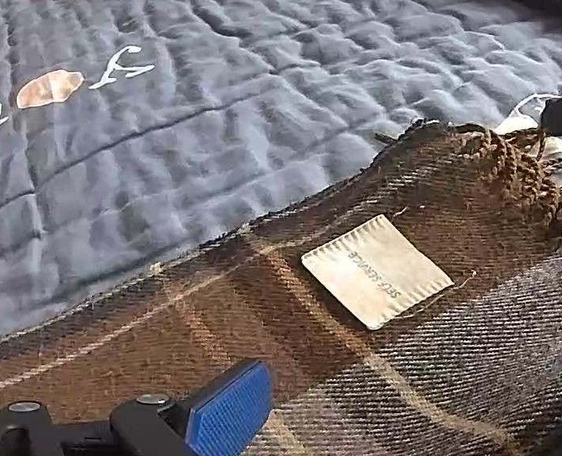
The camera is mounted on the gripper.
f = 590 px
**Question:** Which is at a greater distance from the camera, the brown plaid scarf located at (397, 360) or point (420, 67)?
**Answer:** Point (420, 67)

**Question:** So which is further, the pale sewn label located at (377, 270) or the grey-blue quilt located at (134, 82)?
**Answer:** The grey-blue quilt

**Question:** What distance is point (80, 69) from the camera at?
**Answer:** 46.8 centimeters

